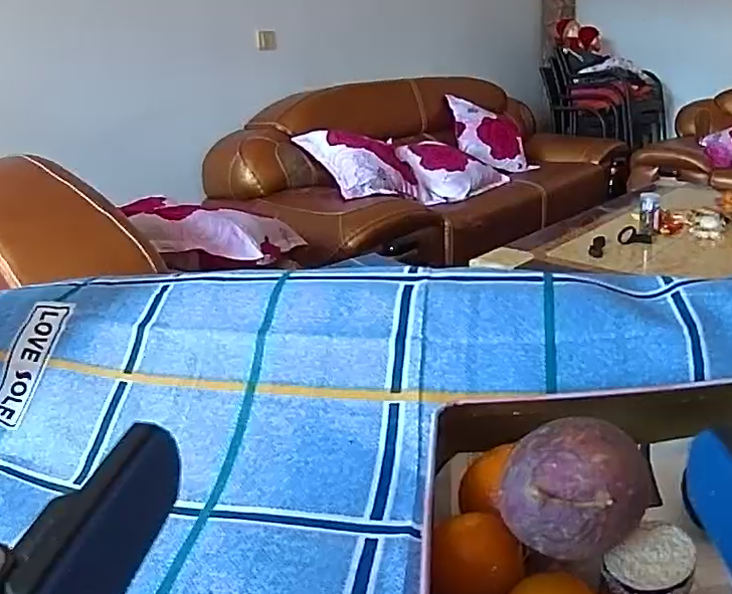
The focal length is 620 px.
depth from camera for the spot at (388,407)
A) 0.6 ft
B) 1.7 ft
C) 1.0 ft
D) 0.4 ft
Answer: C)
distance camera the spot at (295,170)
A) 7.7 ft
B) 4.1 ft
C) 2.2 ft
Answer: A)
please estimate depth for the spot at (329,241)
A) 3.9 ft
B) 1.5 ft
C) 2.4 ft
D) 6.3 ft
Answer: D)
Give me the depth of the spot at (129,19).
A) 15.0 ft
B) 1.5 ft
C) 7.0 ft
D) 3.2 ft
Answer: C)
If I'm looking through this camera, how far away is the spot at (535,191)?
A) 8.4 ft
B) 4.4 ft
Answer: A)
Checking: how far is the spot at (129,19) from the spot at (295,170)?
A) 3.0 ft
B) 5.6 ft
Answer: A)
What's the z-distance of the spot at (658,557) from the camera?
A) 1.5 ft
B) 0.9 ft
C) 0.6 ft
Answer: C)
